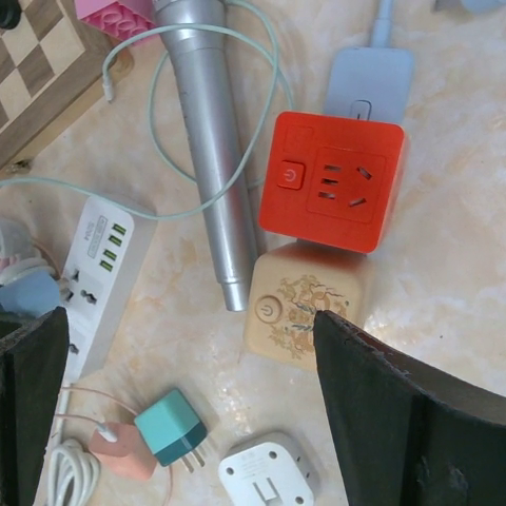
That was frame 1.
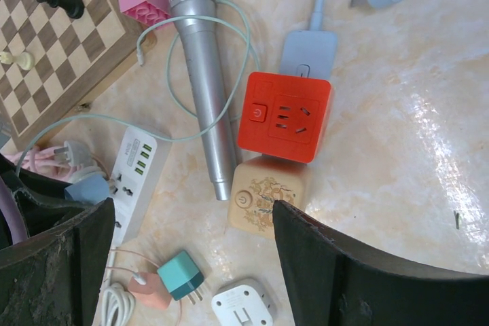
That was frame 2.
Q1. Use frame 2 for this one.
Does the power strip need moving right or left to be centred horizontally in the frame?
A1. right

